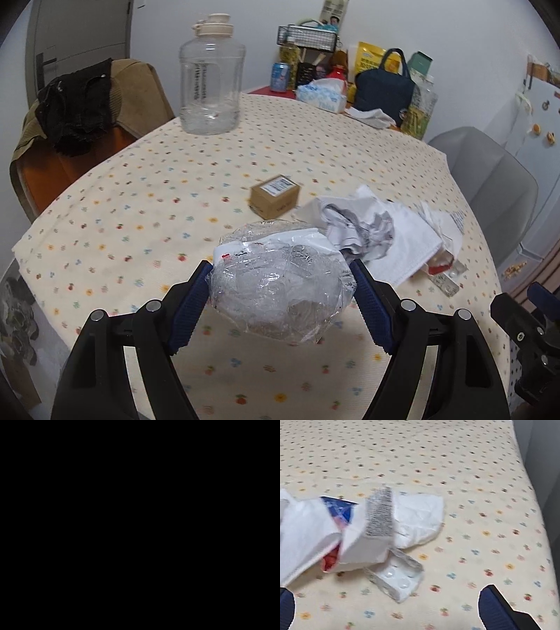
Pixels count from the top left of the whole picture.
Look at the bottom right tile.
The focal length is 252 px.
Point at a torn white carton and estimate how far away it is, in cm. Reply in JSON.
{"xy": [369, 532], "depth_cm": 19.0}
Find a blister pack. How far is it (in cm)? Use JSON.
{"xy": [398, 577], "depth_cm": 22.2}
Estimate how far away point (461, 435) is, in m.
0.48
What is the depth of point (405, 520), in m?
0.25
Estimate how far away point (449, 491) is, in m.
0.33
